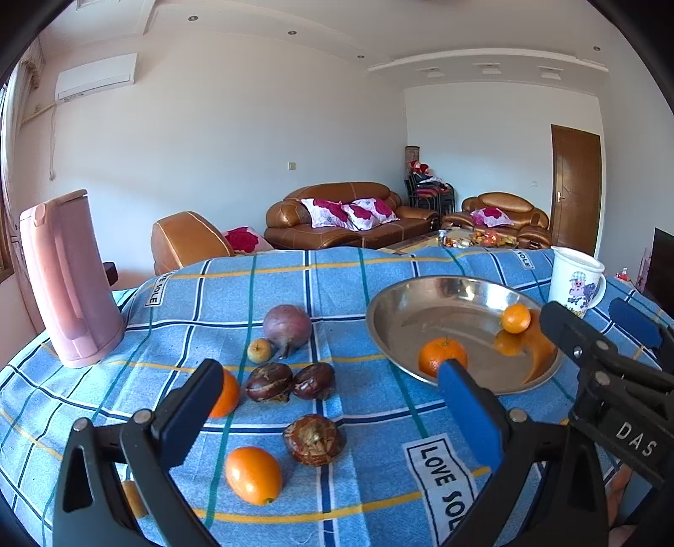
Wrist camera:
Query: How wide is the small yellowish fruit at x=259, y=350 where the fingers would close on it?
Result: Approx. 2.7 cm.
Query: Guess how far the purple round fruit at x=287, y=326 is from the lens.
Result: Approx. 25.8 cm.
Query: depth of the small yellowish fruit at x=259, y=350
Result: Approx. 25.2 cm.
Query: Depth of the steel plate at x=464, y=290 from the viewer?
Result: Approx. 33.9 cm.
